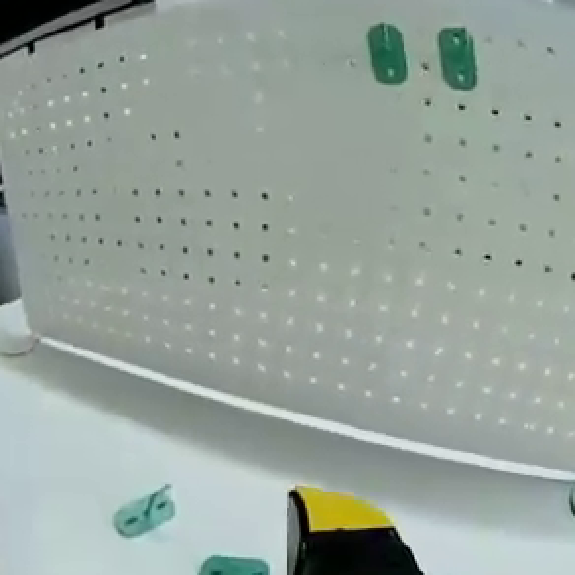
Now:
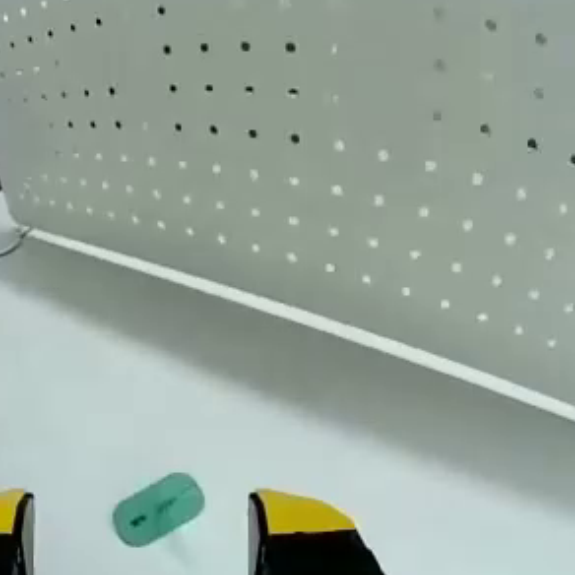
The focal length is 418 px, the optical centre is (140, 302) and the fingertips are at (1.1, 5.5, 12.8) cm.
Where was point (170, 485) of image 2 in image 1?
[155, 496]
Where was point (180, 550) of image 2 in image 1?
[162, 540]
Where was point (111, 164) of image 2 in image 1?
[118, 291]
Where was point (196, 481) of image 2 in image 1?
[171, 498]
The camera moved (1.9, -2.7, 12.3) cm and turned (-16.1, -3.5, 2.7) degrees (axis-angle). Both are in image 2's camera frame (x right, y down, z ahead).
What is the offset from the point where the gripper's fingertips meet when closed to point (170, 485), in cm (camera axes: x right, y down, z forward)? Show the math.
Match in image 1: (155, 496)
Lens distortion: too large to triangulate
Depth: about 18.7 cm
Right of the camera: about 1.4 cm
Down from the camera: about 8.8 cm
Offset = (right, down, depth) - fingertips = (1.4, 8.8, 18.7) - (1.1, 5.5, 12.8) = (0.3, 3.3, 5.9) cm
Between the fingers? no
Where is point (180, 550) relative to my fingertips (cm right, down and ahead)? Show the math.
Match in image 1: (162, 540)
Lens distortion: significant, but it mostly cancels in the depth
With the camera's turn undone = (162, 540) rotated by (16.1, 3.5, -2.7) degrees = (192, 402)
Shift in y = 402 - 550 = -148 px
Pixels from centre = 402 - 302 = 100 px
Depth = (focal length * move down - pixels from centre * move ahead) / shift = (418 * (-2.7) - 100 * 12.3) / (-148) = (-1128.6 - 1230) / (-148) = -2358.6 / (-148) = 15.9 cm
Right of the camera: about 1.7 cm
Down from the camera: about 10.8 cm
Offset = (right, down, depth) - fingertips = (1.7, 10.8, 15.9) - (1.1, 5.5, 12.8) = (0.6, 5.3, 3.1) cm
Between the fingers? no
